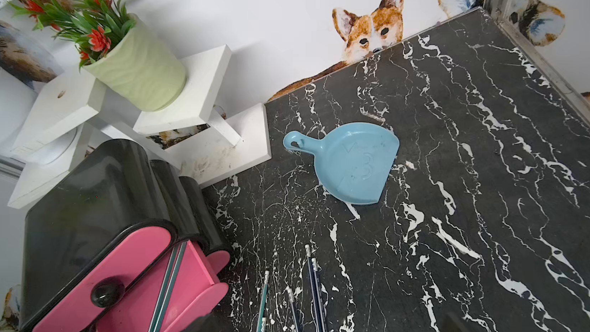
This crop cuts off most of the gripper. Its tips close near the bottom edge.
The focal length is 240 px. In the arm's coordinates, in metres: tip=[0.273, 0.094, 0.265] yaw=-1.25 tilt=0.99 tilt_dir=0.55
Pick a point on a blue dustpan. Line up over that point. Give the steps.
Blue dustpan: pixel (354, 154)
Spot straight below the gripper: (396, 327)
Offset right in the image: about -0.041 m
Offset up in the image: about 0.255 m
Image right, in the arm's axes = (cos(yaw), sin(yaw)) = (cos(-1.25), sin(-1.25)) = (0.315, -0.949)
Image up, in the arm's axes = (-sin(yaw), cos(yaw)) = (0.949, 0.315)
Move = offset right * image right + offset up * image up = -0.041 * (0.315, -0.949) + 0.255 * (0.949, 0.315) = (0.229, 0.119) m
Goal = tip + move = (0.273, 0.094) + (0.229, 0.119) = (0.502, 0.213) m
Distance to move = sqrt(0.229^2 + 0.119^2) = 0.258 m
Lined up to begin with (within 0.02 m)? 0.258 >= 0.02, so no
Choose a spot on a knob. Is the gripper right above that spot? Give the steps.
Knob: pixel (109, 290)
Spot straight below the gripper: (396, 327)
Offset right in the image: about -0.308 m
Offset up in the image: about 0.034 m
Image right, in the arm's axes = (cos(yaw), sin(yaw)) = (cos(-1.25), sin(-1.25)) = (0.315, -0.949)
Image up, in the arm's axes = (-sin(yaw), cos(yaw)) = (0.949, 0.315)
Move = offset right * image right + offset up * image up = -0.308 * (0.315, -0.949) + 0.034 * (0.949, 0.315) = (-0.065, 0.303) m
Goal = tip + move = (0.273, 0.094) + (-0.065, 0.303) = (0.208, 0.397) m
Distance to move = sqrt((-0.065)^2 + 0.303^2) = 0.310 m
Lined up (within 0.02 m)? 0.310 >= 0.02, so no
